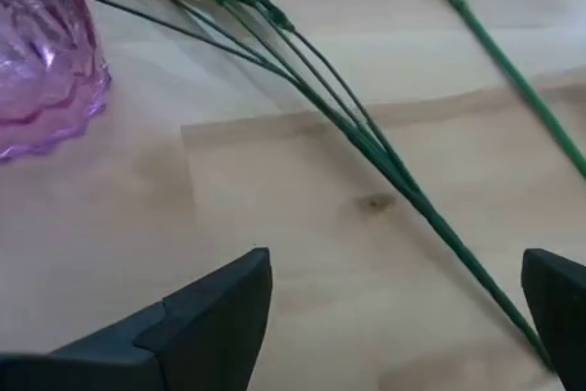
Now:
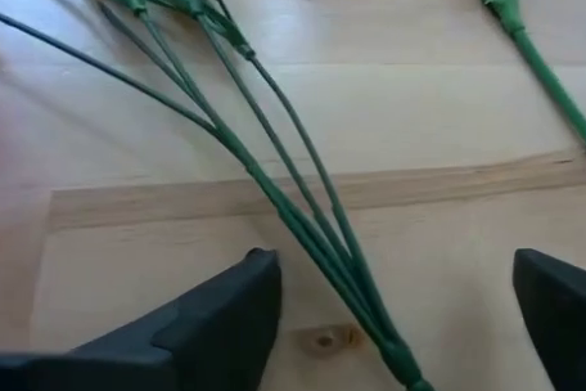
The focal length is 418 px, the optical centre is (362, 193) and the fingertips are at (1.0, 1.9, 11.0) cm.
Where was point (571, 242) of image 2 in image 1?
[507, 140]
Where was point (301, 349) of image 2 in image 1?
[359, 208]
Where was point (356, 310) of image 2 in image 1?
[398, 185]
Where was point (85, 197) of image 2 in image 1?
[200, 130]
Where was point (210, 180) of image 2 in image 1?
[282, 113]
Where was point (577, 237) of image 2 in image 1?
[510, 137]
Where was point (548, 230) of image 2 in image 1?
[492, 134]
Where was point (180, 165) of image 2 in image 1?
[259, 104]
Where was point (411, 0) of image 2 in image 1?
out of view
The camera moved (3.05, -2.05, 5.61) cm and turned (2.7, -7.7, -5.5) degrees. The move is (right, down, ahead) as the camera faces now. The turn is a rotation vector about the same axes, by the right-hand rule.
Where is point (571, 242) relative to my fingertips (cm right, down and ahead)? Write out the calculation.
In image 1: (507, 140)
Lens distortion: small
Corrected for the turn = (507, 140) rotated by (-2.7, 7.7, 5.5) degrees = (576, 175)
Shift in y = 175 - 242 = -67 px
Pixels from centre = 175 - 193 = -18 px
Depth = (focal length · move down - pixels from centre · move ahead) / shift = (418 · (-2.05) - (-18) · 5.61) / (-67) = (-856.9 - (-100.98)) / (-67) = -755.92 / (-67) = 11.3 cm
Right of the camera = (x - centre x) · depth / focal length = (571 - 362) · 11.3 / 418 = 5.7 cm
Down from the camera = (y - centre y) · depth / focal length = (242 - 193) · 11.3 / 418 = 1.3 cm
Offset = (right, down, depth) - fingertips = (5.7, 1.3, 11.3) - (1.0, 1.9, 11.0) = (4.7, -0.6, 0.3) cm
Is that point where the fingertips would close? maybe
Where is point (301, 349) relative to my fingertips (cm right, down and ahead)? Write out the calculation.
In image 1: (359, 208)
Lens distortion: small
Corrected for the turn = (359, 208) rotated by (-2.7, 7.7, 5.5) degrees = (413, 230)
Shift in y = 230 - 349 = -119 px
Pixels from centre = 230 - 193 = 37 px
Depth = (focal length · move down - pixels from centre · move ahead) / shift = (418 · (-2.05) - 37 · 5.61) / (-119) = (-856.9 - 207.57) / (-119) = -1064.47 / (-119) = 8.9 cm
Right of the camera = (x - centre x) · depth / focal length = (301 - 362) · 8.9 / 418 = -1.3 cm
Down from the camera = (y - centre y) · depth / focal length = (349 - 193) · 8.9 / 418 = 3.3 cm
Offset = (right, down, depth) - fingertips = (-1.3, 3.3, 8.9) - (1.0, 1.9, 11.0) = (-2.3, 1.4, -2.1) cm
Is that point where the fingertips would close? maybe
